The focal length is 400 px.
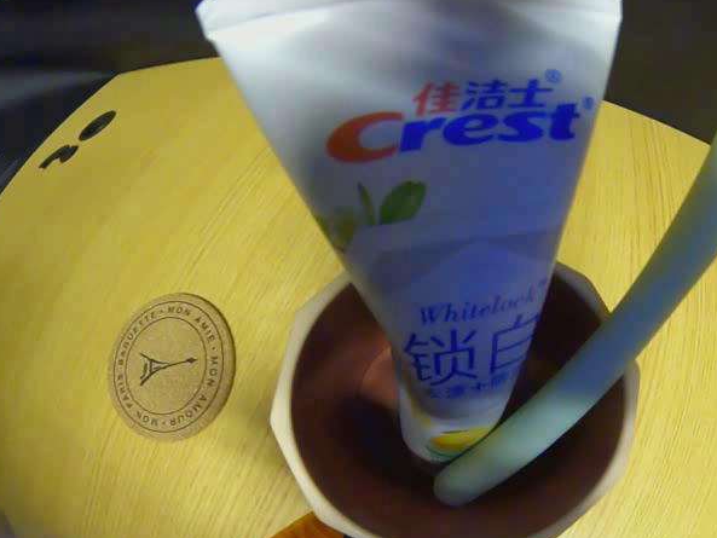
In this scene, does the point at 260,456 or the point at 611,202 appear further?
the point at 611,202

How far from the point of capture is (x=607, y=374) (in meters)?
0.064

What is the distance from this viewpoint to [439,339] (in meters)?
0.061

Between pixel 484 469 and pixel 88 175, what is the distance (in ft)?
1.438

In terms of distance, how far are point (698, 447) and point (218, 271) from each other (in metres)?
0.326

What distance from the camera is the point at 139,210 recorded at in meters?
0.282

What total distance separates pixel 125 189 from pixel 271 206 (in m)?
0.162

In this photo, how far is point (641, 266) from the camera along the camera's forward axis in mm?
199

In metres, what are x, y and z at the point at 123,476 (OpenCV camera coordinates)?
(-0.157, 0.142, 0.182)

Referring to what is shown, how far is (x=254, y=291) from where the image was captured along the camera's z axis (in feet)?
0.747

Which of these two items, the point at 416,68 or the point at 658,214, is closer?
the point at 416,68

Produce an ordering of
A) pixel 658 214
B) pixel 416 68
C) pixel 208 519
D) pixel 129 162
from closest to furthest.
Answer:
pixel 416 68 < pixel 208 519 < pixel 658 214 < pixel 129 162

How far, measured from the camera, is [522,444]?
74 mm

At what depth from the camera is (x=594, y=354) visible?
66mm

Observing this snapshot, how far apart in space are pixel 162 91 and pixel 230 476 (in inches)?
18.09

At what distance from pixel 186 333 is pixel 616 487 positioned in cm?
27.1

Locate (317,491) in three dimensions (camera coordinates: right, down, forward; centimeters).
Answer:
(-1.0, 5.3, 6.9)

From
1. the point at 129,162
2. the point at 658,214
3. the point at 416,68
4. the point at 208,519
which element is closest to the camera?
the point at 416,68

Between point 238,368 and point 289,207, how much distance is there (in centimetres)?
12.2

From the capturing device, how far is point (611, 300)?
19.2 cm

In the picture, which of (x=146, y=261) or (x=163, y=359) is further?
(x=146, y=261)

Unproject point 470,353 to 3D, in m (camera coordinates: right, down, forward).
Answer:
(0.020, 0.016, 0.064)

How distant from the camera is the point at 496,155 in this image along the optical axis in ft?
0.146
